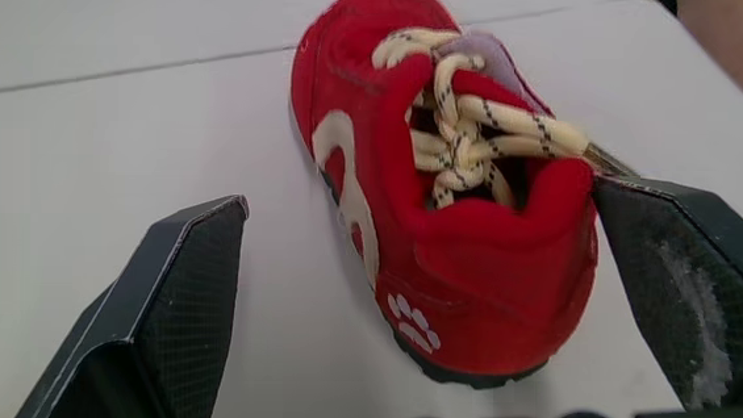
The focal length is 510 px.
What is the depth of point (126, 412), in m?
0.06
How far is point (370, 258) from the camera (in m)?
0.12
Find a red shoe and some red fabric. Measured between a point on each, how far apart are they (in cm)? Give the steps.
Red shoe: at (474, 238), depth ~ 9.1 cm
Red fabric: at (496, 276), depth ~ 9.5 cm
Difference in the image plane ~ 0.9 cm
Depth difference = 9.5 - 9.1 = 0.4 cm
Total distance = sqrt(difference in the image plane**2 + depth difference**2) = sqrt(0.9**2 + 0.4**2) = 1.0 cm
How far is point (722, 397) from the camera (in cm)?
6.6
